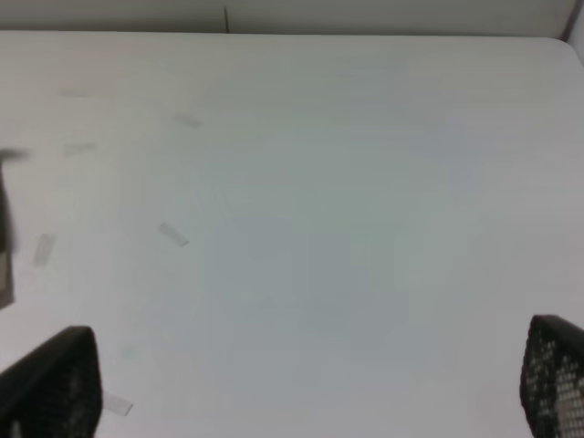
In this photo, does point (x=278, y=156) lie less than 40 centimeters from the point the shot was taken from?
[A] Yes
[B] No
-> [B]
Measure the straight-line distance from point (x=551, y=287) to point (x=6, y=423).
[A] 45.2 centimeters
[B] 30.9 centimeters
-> [A]
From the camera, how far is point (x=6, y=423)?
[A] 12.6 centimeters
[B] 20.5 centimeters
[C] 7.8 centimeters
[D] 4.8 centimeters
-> [C]
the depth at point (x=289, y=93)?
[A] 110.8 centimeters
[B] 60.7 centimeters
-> [B]
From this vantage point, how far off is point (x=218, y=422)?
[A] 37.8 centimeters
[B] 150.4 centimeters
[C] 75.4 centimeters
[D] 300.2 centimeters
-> [A]
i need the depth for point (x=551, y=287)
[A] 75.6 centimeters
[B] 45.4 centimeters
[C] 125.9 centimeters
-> [B]
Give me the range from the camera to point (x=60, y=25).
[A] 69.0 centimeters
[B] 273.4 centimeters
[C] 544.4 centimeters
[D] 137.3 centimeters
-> [A]
